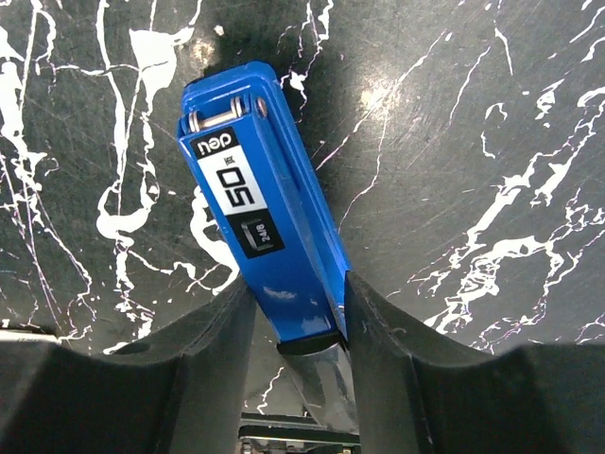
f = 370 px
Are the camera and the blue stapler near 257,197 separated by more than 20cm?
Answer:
nope
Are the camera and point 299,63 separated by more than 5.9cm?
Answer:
yep
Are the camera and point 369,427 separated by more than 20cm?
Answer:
nope
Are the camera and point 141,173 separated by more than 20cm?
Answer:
nope
